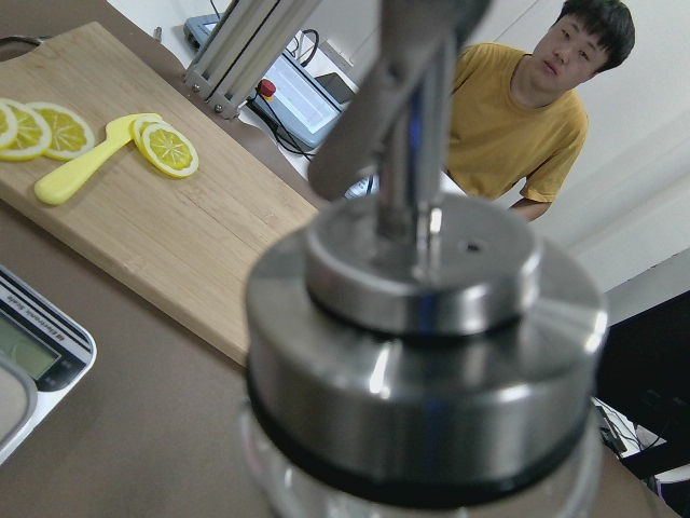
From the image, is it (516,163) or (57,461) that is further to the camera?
(516,163)

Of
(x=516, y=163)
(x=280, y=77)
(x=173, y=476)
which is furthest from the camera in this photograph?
(x=516, y=163)

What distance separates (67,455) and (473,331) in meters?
0.272

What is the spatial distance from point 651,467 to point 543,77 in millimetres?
988

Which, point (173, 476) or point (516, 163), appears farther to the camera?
point (516, 163)

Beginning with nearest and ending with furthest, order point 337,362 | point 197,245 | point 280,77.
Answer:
point 337,362 → point 197,245 → point 280,77

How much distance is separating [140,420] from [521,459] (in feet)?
0.898

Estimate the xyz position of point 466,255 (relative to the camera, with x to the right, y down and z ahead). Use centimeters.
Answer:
(3.7, -0.1, 15.4)

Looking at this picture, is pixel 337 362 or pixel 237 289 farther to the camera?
pixel 237 289

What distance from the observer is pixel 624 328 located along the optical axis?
715mm

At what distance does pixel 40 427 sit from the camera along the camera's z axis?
0.970ft

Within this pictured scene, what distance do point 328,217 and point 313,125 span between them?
0.766 meters

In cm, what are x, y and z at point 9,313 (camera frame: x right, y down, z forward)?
(-20.3, 3.4, 29.9)

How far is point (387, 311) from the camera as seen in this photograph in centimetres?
14.2

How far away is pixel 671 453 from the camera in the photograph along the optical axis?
0.801m

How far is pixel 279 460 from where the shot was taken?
189 mm

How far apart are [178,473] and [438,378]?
0.267 m

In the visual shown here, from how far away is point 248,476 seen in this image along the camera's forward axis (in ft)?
1.209

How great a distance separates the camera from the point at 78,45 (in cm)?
47.3

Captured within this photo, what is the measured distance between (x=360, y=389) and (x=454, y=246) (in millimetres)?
54

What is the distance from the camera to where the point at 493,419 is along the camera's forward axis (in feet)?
0.455

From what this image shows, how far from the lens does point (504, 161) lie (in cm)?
156.3

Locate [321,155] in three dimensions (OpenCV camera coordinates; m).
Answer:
(-0.007, -0.031, 0.152)
